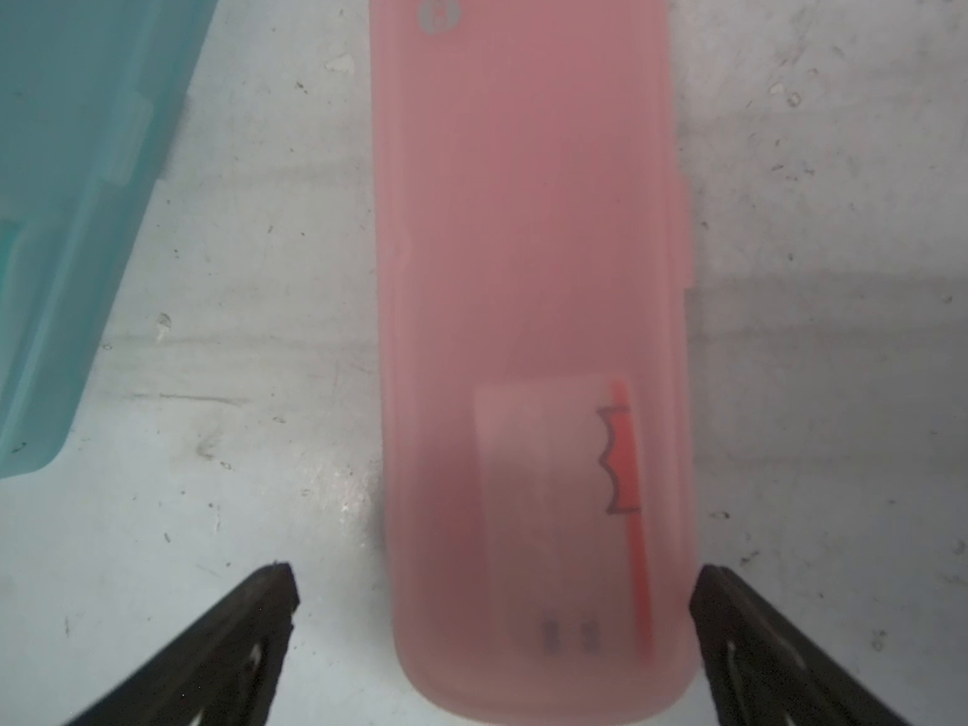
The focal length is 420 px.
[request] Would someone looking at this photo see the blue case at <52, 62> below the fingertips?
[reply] no
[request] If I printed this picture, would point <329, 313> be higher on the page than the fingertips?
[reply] yes
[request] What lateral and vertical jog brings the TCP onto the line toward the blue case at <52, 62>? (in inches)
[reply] left by 4.9 inches; up by 4.0 inches
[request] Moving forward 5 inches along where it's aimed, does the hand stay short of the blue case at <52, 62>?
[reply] no
